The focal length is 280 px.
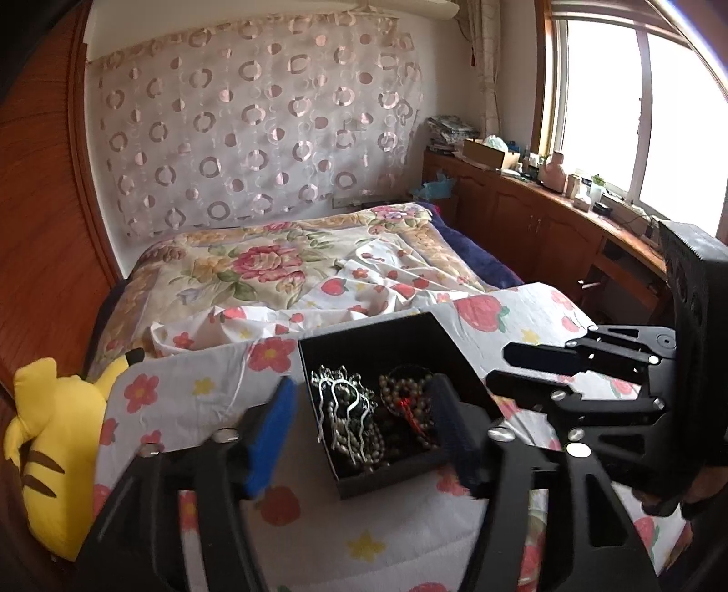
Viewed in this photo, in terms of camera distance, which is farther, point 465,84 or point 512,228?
point 465,84

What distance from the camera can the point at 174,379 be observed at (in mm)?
253

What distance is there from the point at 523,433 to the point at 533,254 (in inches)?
55.37

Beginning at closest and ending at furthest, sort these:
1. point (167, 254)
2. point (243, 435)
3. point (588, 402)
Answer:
1. point (243, 435)
2. point (588, 402)
3. point (167, 254)

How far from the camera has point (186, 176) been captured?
4.656 feet

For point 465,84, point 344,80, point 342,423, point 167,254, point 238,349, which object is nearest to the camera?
point 342,423

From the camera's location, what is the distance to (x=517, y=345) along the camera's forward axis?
0.536 ft

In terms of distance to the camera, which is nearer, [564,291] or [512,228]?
[564,291]

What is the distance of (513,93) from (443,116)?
2.039 ft

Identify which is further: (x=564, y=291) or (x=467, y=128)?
(x=467, y=128)

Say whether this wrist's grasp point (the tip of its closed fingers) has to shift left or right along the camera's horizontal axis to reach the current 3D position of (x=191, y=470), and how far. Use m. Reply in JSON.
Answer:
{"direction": "left", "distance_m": 0.049}

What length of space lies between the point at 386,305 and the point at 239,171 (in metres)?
1.525

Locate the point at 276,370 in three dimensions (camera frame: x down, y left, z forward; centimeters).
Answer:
(6.3, 9.0, 27.5)

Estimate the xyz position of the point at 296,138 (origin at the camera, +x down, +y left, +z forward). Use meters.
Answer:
(-1.138, 0.446, 1.577)

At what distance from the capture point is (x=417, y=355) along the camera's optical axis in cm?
27.3

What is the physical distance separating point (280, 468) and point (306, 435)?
3.9cm

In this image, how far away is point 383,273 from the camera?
2.972ft

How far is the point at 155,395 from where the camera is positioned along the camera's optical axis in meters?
0.234

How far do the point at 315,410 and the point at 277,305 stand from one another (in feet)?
2.070

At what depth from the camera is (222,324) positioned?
575 mm

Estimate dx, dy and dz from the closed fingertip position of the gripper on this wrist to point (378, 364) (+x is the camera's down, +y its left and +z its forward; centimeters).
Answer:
(1.8, -1.5, 13.5)

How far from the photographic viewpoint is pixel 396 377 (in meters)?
0.267

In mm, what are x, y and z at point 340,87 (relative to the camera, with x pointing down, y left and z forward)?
(-1476, 152, 1427)

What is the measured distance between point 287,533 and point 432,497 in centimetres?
11.5

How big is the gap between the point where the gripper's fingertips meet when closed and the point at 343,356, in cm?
12.1

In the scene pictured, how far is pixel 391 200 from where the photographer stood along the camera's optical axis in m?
2.035

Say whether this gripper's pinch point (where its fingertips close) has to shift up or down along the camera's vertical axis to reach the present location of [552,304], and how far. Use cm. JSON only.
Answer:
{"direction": "up", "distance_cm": 4.3}
